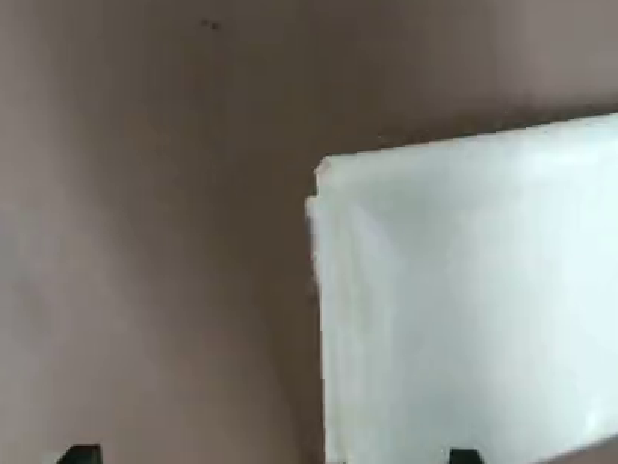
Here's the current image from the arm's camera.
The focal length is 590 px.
(1) Estimate the camera's range to the spot at column 204, row 363. Give it in centimetres. Round it. Number only.
Solution: 35
(2) farther from camera: the spot at column 508, row 232 than the spot at column 121, row 248?
Solution: yes
(3) What's the camera's distance to the spot at column 253, row 117? Give it in centimetres. Round it. Number only.
Solution: 33
(4) how about the spot at column 426, row 275, is it farther than 20 centimeters from the camera
Solution: yes
(5) Say how far the spot at column 426, row 275 is from the spot at column 508, row 232. Give it in centimetres. Round it. Number only.
Solution: 6
(6) If I'm looking through this camera, how far away is the spot at column 568, row 139? Give it in centimetres. Round it. Number only.
Solution: 38
